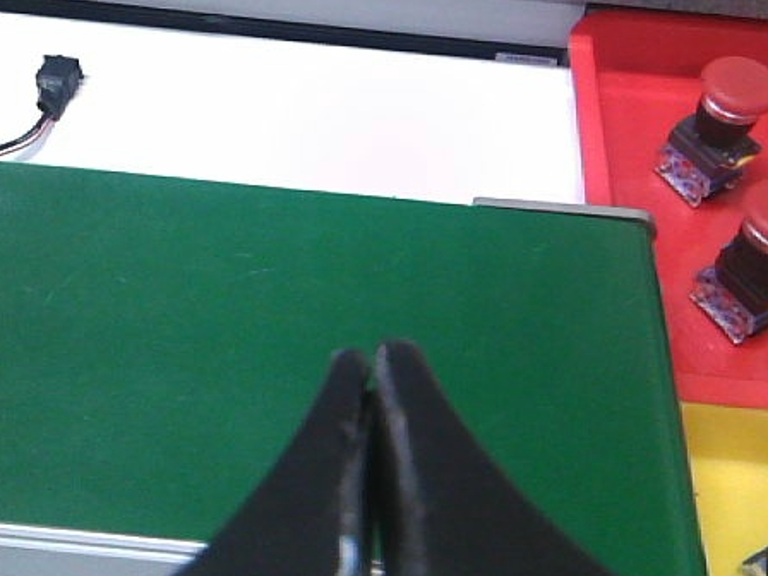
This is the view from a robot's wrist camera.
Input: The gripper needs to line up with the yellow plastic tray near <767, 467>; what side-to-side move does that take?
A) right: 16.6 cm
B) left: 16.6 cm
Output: A)
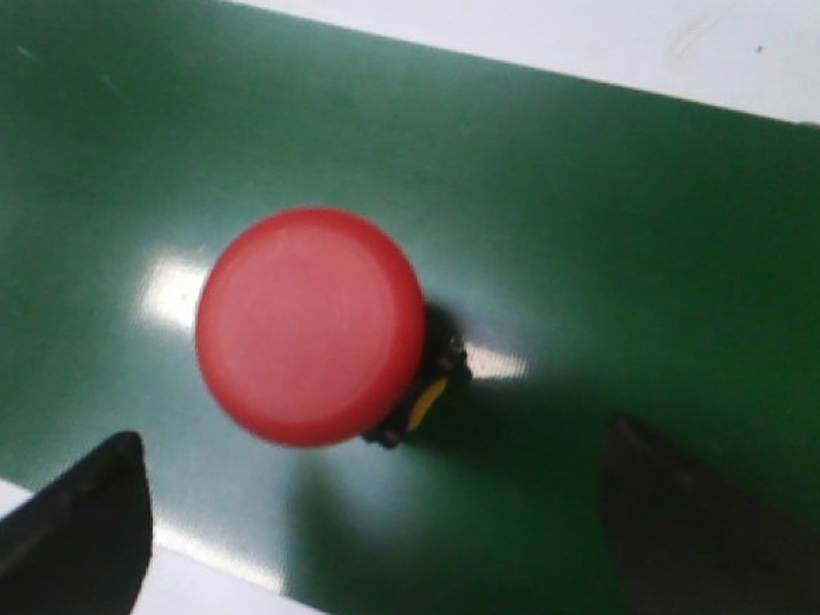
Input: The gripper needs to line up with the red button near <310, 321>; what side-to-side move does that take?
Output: Left: 1.1 cm.
